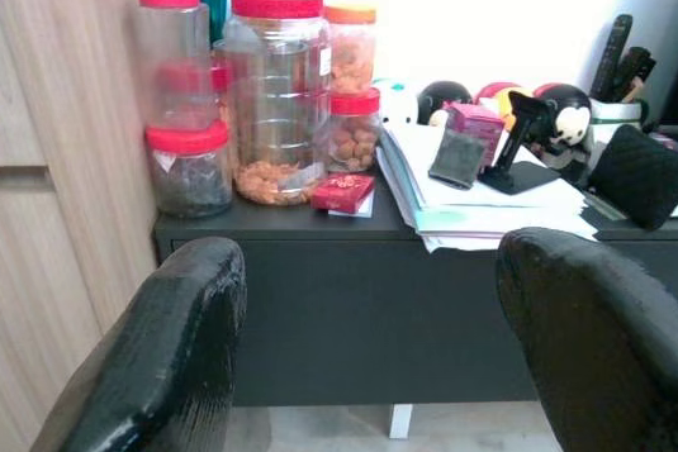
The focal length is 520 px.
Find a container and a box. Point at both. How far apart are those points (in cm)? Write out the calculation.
Container: at (189, 161), depth ~ 62.1 cm
Box: at (470, 119), depth ~ 67.6 cm
Gap in the image plane ~ 36.1 cm
Depth gap = 67.6 - 62.1 = 5.5 cm
Straight-line distance = sqrt(gap in the image plane**2 + depth gap**2) = sqrt(36.1**2 + 5.5**2) = 36.5 cm
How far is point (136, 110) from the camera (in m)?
0.584
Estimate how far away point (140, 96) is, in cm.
59.8
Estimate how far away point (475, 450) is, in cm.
101.6
